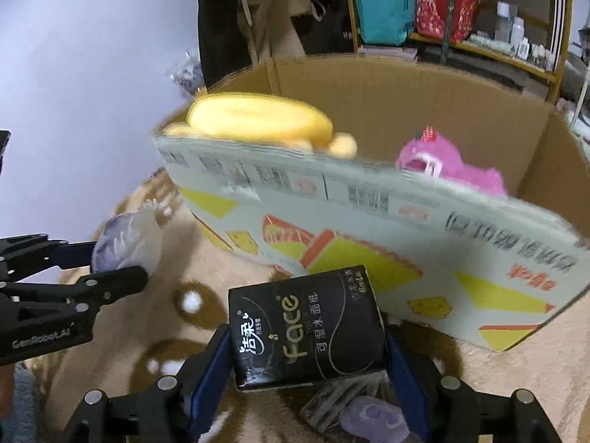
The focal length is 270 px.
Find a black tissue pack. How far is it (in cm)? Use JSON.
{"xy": [310, 327], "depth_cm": 10.9}
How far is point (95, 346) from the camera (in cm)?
19.8
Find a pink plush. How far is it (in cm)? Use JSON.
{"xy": [447, 164], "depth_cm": 16.7}
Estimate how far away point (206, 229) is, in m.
0.202
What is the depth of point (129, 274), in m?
0.148
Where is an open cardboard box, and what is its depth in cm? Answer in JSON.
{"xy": [398, 238], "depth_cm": 10.5}
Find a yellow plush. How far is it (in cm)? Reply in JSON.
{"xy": [261, 118], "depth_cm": 12.5}
